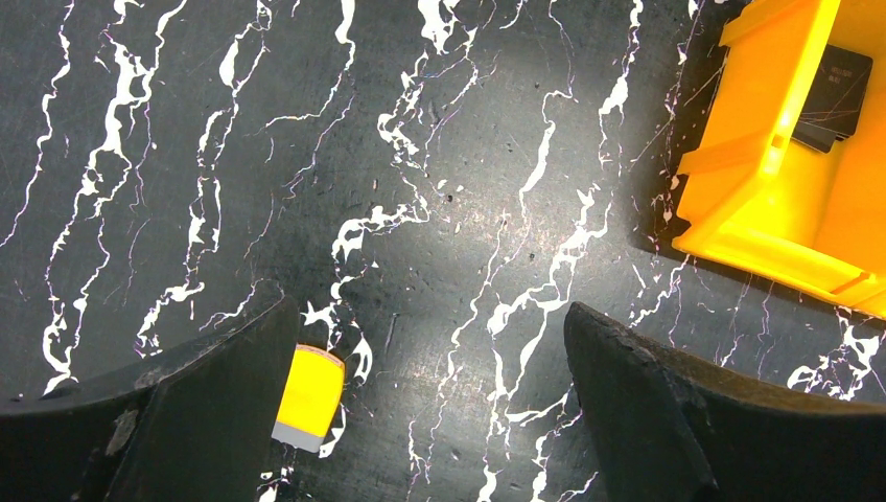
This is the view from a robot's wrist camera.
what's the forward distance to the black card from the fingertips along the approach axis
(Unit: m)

0.187

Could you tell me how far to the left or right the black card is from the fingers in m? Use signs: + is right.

0.267

